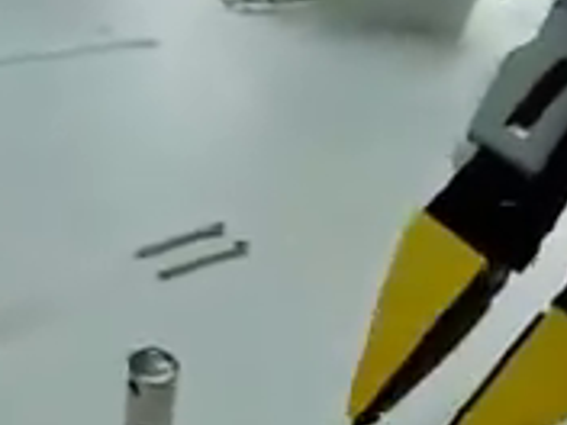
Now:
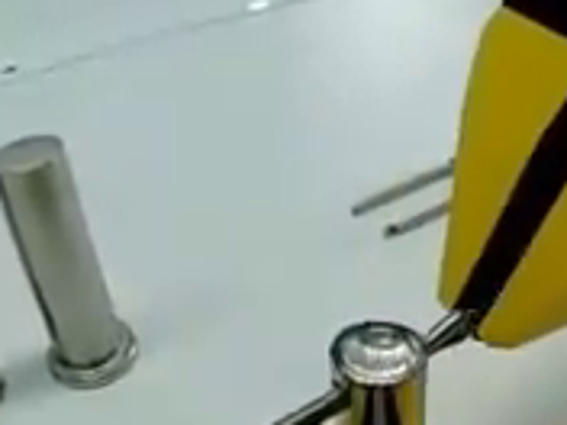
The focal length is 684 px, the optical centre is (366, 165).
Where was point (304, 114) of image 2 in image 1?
[109, 164]
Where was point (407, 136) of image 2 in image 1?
[189, 197]
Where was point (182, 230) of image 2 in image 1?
[12, 248]
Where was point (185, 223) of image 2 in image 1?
[15, 243]
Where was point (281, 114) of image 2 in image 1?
[92, 160]
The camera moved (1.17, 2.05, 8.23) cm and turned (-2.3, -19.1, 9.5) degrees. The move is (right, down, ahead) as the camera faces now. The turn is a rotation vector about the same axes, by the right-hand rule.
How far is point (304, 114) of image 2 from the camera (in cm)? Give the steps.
Same point in image 1: (109, 164)
Lens distortion: too large to triangulate
Depth by eye ≈ 31.0 cm
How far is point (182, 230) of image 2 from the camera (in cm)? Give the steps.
Same point in image 1: (12, 248)
Lens distortion: too large to triangulate
Depth by eye ≈ 23.1 cm
